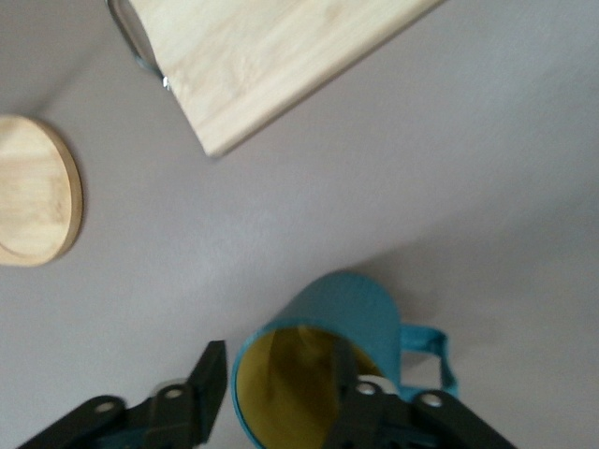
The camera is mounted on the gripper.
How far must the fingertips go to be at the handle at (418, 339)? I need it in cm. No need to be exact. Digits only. 10
